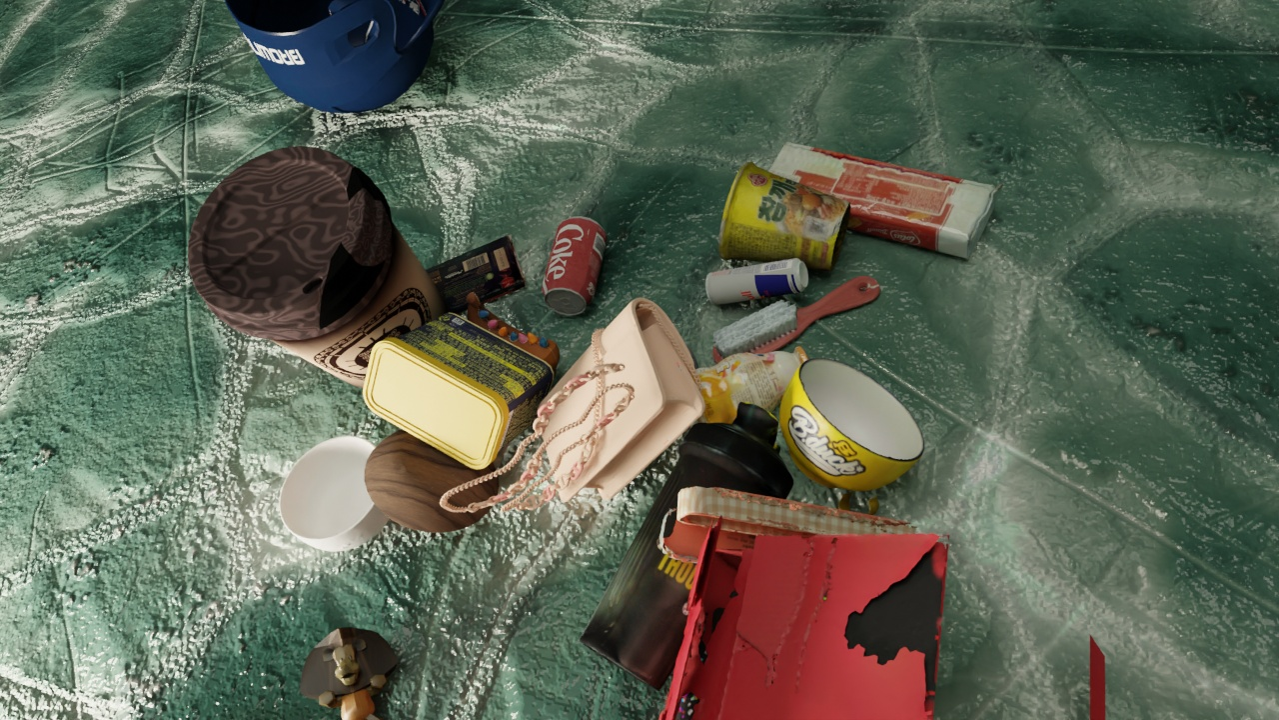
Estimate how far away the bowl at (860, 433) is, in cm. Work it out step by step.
Endpoints: (780, 427), (918, 427)
Real size ≈ 11.2 cm
Apparent size = 918 − 780 = 138 px
Focal length ≈ 920 px
Depth = focal length × real size / apparent size = 920 × 11.2 / 138 = 74.7 cm
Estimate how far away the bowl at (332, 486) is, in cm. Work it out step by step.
Endpoints: (334, 437), (334, 551)
Real size ≈ 10.4 cm
Apparent size = 551 − 437 = 114 px
Depth = focal length × real size / apparent size = 920 × 10.4 / 114 = 83.9 cm
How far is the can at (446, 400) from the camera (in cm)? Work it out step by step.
Endpoints: (379, 341), (529, 427)
Real size ≈ 15.6 cm
Apparent size = √((529 − 379)² + (427 − 341)²) = 173 px
Depth = focal length × real size / apparent size = 920 × 15.6 / 173 = 83.0 cm
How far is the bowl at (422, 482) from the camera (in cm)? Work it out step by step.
Endpoints: (365, 466), (487, 511)
Real size ≈ 11.6 cm
Apparent size = √((487 − 365)² + (511 − 466)²) = 130 px
Depth = focal length × real size / apparent size = 920 × 11.6 / 130 = 82.1 cm
